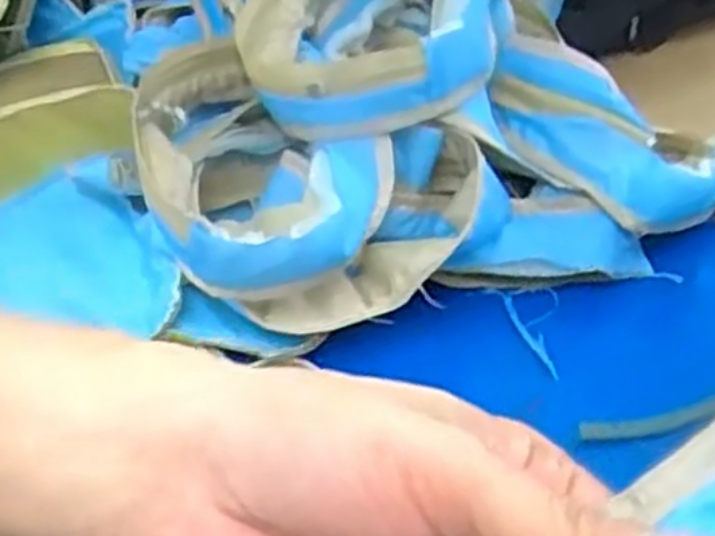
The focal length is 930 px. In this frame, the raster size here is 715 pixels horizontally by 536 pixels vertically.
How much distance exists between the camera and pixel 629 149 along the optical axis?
62.9 cm

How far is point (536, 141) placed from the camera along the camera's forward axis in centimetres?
64.5

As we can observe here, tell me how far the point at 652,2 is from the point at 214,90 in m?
0.473

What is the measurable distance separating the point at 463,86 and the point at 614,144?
110mm

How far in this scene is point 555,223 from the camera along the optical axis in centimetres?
63.1

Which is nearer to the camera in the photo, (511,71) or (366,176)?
(366,176)

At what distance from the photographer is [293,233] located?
507mm

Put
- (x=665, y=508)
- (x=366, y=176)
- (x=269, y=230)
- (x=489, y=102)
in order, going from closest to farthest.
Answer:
(x=665, y=508), (x=269, y=230), (x=366, y=176), (x=489, y=102)

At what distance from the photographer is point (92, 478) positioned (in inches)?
9.48

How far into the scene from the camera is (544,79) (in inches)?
25.74

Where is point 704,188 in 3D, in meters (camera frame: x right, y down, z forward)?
(0.225, -0.052, 0.616)

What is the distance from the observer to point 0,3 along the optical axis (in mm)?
609

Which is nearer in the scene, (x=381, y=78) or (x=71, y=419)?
(x=71, y=419)

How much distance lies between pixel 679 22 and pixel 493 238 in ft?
1.439

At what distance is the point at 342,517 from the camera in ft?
0.705

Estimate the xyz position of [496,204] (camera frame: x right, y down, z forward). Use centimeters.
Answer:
(9.1, -4.2, 61.7)

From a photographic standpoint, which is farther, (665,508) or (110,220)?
(110,220)

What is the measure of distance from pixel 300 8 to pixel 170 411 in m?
0.530

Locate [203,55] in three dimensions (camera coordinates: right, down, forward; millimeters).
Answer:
(-106, -146, 636)

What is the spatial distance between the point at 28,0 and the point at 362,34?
28.3 cm

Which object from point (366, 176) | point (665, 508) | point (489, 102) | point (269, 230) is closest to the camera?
point (665, 508)

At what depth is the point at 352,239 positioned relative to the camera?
53.3 cm

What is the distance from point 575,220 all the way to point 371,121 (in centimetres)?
15.5
